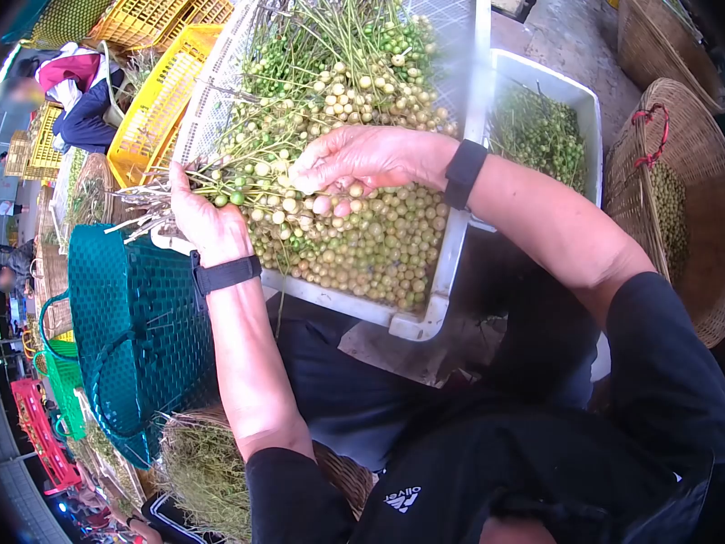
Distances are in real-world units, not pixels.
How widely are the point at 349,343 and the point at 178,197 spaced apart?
604mm

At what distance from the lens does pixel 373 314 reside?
367 millimetres

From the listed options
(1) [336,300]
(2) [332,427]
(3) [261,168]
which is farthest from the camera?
(1) [336,300]

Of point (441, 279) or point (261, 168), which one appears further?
point (441, 279)

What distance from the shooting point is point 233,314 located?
0.804ft

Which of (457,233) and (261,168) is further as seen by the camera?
(457,233)

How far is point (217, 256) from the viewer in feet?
0.776

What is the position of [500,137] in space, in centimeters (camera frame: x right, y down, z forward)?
(26.7, -25.7, 44.3)

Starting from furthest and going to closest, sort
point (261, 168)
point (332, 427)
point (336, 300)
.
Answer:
1. point (336, 300)
2. point (332, 427)
3. point (261, 168)

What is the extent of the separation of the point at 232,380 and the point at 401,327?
204mm

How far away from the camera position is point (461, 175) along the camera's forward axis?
209 millimetres

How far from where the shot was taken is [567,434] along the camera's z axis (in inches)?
10.98

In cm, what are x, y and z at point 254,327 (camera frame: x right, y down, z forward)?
(-10.6, 5.5, 25.6)

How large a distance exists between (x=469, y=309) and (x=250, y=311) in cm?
55.5

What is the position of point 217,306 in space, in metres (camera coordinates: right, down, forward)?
(-0.140, 0.034, 0.243)

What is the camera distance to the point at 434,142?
21.3cm

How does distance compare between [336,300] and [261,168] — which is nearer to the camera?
[261,168]

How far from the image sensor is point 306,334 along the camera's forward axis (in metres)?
0.369

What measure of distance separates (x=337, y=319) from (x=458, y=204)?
30.6 centimetres

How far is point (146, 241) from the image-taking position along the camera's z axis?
1.430 ft

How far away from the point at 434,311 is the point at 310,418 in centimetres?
19.9

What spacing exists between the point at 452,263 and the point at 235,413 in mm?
305

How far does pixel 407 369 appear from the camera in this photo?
0.713 metres
